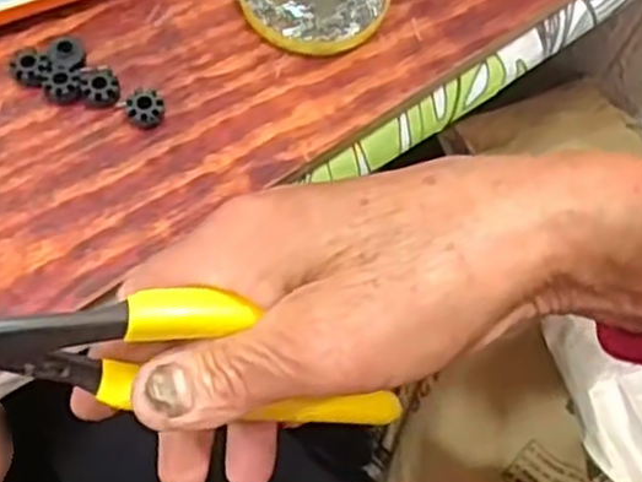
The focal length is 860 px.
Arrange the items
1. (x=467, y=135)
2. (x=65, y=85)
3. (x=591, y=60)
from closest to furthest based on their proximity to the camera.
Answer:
(x=65, y=85) < (x=467, y=135) < (x=591, y=60)

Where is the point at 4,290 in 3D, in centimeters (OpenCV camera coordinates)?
(-14.5, 2.3, 39.1)

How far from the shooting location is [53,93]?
1.410ft

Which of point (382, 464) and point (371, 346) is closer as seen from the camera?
point (371, 346)

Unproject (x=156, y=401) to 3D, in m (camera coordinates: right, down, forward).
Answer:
(-0.045, 0.044, 0.234)

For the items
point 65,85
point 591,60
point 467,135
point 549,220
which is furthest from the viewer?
point 591,60

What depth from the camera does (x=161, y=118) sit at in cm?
43.1

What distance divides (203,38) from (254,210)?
0.258m

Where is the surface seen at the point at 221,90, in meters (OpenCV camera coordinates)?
(-0.052, -0.079, 0.449)

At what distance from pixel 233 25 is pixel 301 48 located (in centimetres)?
4.0

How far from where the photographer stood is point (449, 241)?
0.205 metres

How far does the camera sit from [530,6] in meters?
0.504

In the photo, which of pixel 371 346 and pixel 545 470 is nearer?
pixel 371 346

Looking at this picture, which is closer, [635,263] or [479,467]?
[635,263]

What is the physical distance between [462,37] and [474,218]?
30.6 cm

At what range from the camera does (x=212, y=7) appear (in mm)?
471

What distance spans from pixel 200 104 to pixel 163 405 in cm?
24.0

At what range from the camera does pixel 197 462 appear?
0.908 ft

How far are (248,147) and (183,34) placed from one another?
0.077 meters

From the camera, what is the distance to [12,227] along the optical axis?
1.321 ft

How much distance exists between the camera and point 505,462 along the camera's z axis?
962 millimetres

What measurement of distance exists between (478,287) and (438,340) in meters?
0.016

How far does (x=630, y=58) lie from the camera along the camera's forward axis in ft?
2.887
